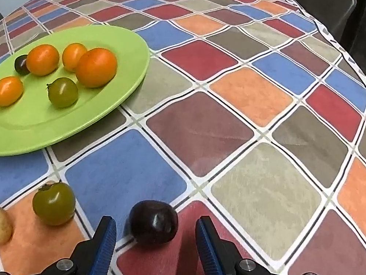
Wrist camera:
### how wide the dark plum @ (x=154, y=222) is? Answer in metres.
Around 0.028 m.

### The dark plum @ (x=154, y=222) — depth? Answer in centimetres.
Around 11.7 cm.

